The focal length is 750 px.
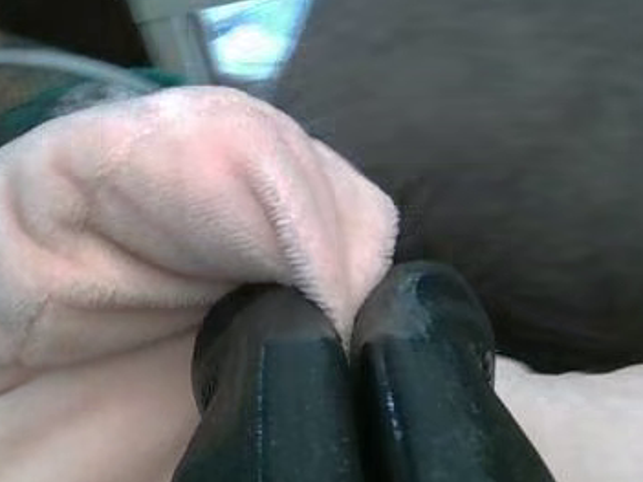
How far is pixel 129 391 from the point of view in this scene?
110 mm

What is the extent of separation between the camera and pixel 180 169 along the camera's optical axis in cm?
8.8

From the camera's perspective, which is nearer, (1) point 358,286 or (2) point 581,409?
(1) point 358,286

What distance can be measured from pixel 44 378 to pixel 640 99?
321mm

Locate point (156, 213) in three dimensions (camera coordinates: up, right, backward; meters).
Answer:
(0.003, -0.020, -0.089)

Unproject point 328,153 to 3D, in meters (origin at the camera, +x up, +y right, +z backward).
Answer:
(0.012, 0.001, -0.099)

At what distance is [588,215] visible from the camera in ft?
1.068

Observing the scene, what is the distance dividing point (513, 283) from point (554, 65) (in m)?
0.105

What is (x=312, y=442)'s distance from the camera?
6.2 centimetres

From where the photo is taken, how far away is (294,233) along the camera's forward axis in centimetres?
8.6

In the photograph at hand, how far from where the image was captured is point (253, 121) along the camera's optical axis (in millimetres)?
91

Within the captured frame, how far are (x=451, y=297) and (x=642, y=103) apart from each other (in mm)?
306

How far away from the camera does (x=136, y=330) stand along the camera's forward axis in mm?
102

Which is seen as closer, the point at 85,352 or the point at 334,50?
the point at 85,352

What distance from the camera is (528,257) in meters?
0.330

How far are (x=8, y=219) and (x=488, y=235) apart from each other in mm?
259

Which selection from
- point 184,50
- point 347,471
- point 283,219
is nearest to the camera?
point 347,471

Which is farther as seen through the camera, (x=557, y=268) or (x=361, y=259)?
(x=557, y=268)

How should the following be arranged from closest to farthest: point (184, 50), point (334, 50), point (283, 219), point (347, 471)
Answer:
point (347, 471)
point (283, 219)
point (334, 50)
point (184, 50)

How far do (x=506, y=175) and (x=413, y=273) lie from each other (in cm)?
24.7

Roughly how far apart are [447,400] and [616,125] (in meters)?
0.307

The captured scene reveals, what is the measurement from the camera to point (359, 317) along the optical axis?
8.6cm

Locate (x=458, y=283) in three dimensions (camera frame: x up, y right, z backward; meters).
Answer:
(-0.005, 0.017, -0.094)
